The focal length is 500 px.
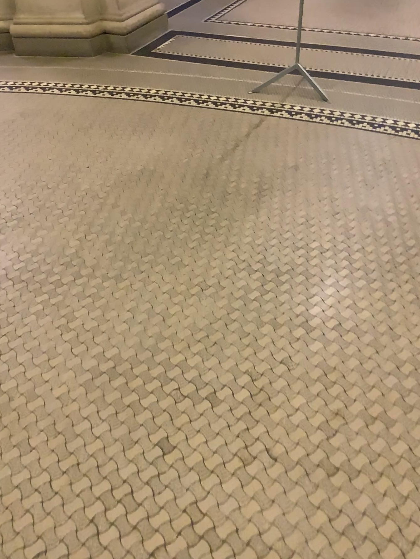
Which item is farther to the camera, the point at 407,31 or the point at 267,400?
the point at 407,31

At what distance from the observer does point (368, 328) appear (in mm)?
1704

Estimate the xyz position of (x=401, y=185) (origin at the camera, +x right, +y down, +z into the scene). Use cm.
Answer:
(93, -45, 239)

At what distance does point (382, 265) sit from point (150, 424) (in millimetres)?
1091

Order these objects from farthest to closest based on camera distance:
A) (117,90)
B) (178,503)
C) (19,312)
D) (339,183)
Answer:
1. (117,90)
2. (339,183)
3. (19,312)
4. (178,503)

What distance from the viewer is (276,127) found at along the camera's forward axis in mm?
2906

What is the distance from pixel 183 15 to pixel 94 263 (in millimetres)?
3861

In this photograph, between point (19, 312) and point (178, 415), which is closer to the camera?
point (178, 415)

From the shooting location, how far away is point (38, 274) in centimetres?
196

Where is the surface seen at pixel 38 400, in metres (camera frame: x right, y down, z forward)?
(-0.52, 0.37, 1.52)

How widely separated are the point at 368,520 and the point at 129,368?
0.80 metres

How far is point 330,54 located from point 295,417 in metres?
3.30

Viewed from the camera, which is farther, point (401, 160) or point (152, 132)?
point (152, 132)

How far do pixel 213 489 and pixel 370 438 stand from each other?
46cm

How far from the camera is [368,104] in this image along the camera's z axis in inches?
124

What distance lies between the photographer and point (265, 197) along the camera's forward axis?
234 centimetres

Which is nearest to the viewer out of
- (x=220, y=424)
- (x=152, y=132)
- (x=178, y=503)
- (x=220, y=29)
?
(x=178, y=503)

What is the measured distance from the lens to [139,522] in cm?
124

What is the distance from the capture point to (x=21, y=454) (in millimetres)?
1385

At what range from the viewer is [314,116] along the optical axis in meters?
3.02

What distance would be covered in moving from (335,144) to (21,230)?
1712 millimetres

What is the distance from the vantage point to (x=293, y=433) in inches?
55.5

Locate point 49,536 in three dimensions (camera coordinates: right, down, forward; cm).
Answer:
(-39, 63, 123)
